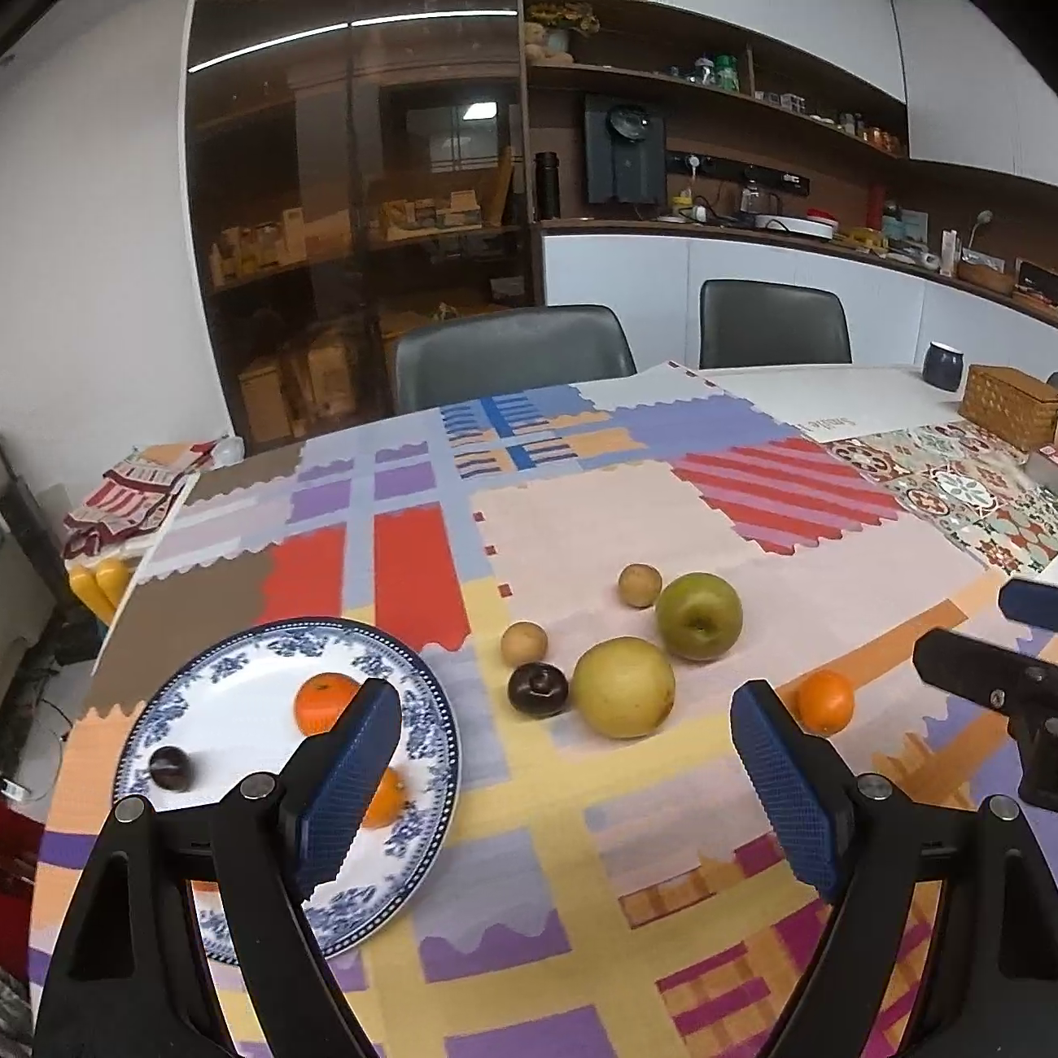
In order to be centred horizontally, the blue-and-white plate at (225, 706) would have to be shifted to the right.
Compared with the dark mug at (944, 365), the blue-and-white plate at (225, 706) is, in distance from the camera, closer.
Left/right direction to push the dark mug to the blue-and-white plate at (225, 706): left.
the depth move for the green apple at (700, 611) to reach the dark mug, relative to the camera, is farther
